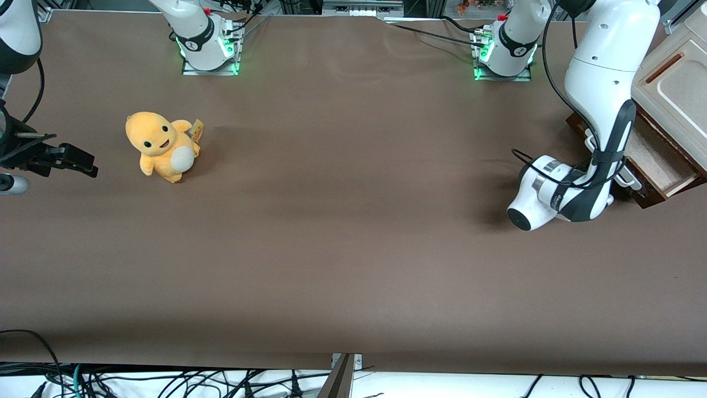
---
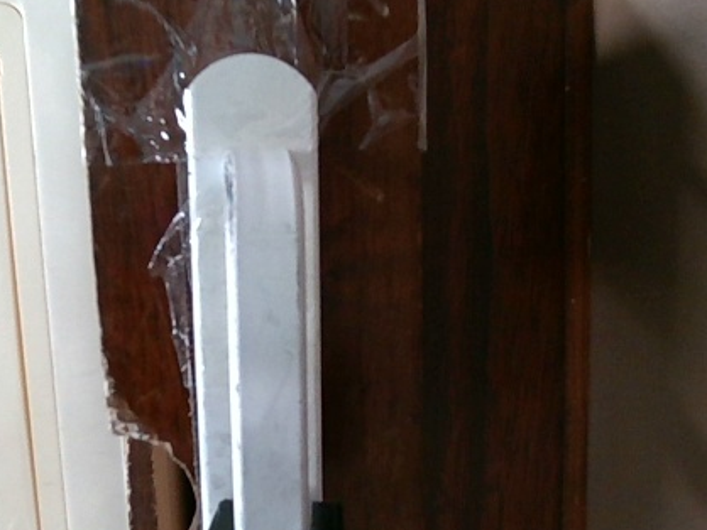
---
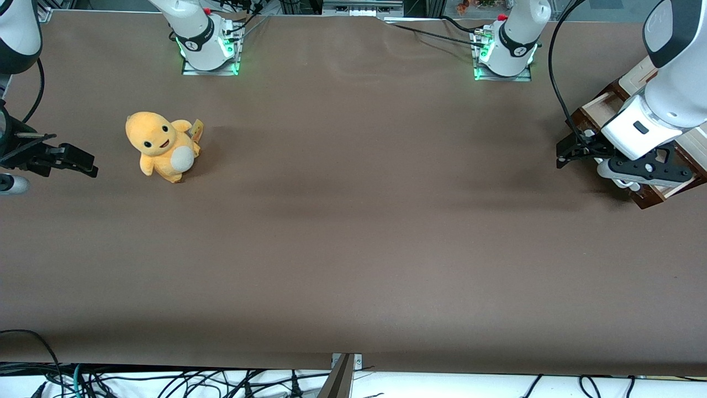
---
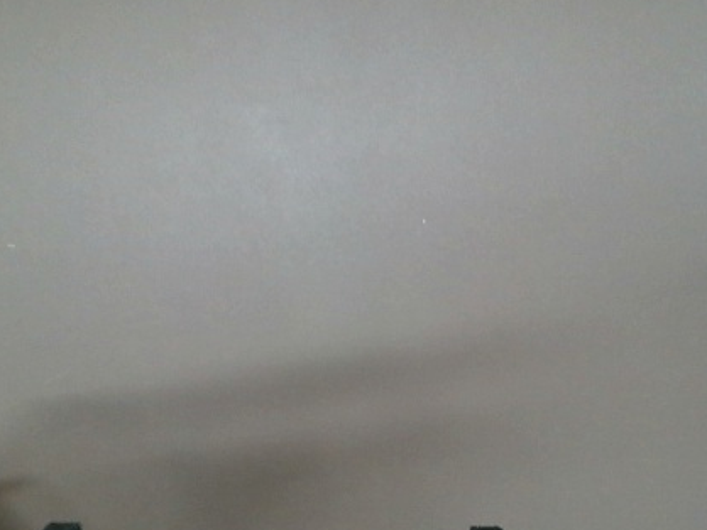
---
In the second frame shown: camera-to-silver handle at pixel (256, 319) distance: 134 mm
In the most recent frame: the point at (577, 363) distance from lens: 559 mm
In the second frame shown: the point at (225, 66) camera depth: 145 mm
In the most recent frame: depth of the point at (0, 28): 504 mm
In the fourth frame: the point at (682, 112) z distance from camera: 546 mm
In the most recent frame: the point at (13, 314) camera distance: 524 mm
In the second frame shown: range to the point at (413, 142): 178 mm
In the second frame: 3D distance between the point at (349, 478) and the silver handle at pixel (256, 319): 73 mm
